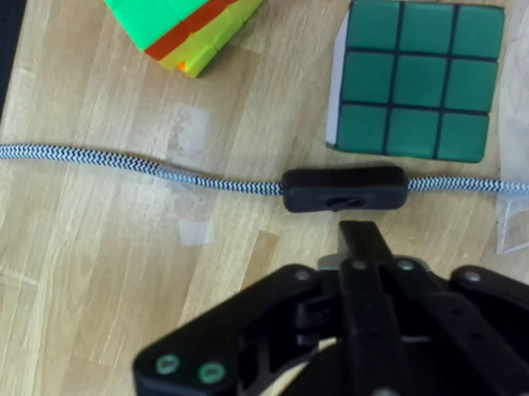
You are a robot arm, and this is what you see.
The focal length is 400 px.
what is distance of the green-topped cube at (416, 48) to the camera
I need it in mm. Looks like 143 mm.
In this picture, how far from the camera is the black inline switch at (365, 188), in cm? Around 18.5 cm.
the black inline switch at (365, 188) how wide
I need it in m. 0.019 m, roughly.
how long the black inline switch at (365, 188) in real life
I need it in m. Roughly 0.057 m.
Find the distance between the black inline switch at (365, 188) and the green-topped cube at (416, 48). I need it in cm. approx 6.5 cm
